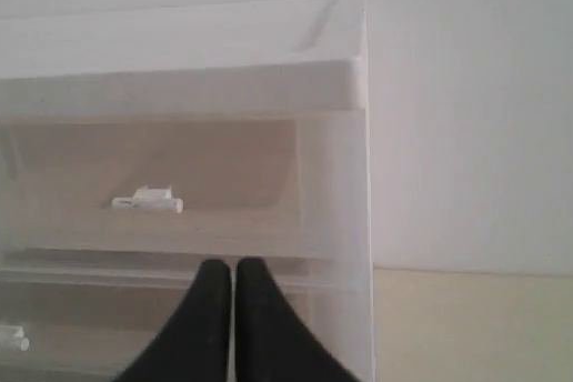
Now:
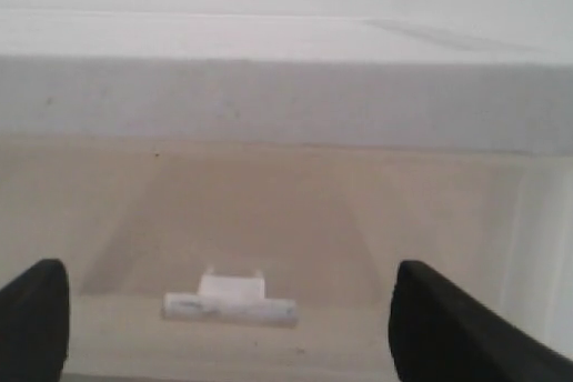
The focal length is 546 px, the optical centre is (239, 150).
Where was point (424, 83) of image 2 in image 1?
[223, 78]
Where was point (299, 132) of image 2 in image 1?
[165, 108]
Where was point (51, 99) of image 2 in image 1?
[43, 99]
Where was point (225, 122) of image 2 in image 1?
[128, 105]
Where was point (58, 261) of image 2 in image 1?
on the gripper
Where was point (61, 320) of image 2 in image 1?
on the gripper
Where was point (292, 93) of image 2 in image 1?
[159, 88]
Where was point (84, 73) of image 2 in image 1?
[57, 84]
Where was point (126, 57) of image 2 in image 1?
[75, 74]
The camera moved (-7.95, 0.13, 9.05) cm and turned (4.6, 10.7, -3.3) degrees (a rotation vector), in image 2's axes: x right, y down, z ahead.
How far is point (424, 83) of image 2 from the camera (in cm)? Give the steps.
Match in image 1: (223, 78)
Lens distortion: small
Corrected for the turn = (223, 78) rotated by (-4.6, -10.7, 3.3) degrees = (123, 117)
Parallax in x = 123 - 424 = -301 px
Pixels from centre = 123 - 239 = -116 px
Depth = (focal length · move right - pixels from centre · move ahead) / parallax = (546 · (-7.95) - (-116) · 9.05) / (-301) = (-4340.7 - (-1049.8)) / (-301) = -3290.9 / (-301) = 10.9 cm
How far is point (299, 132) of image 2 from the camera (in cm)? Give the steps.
Match in image 1: (165, 108)
Lens distortion: small
Corrected for the turn = (165, 108) rotated by (-4.6, -10.7, 3.3) degrees = (59, 144)
Parallax in x = 59 - 299 = -240 px
Pixels from centre = 59 - 239 = -180 px
Depth = (focal length · move right - pixels from centre · move ahead) / parallax = (546 · (-7.95) - (-180) · 9.05) / (-240) = (-4340.7 - (-1629)) / (-240) = -2711.7 / (-240) = 11.3 cm
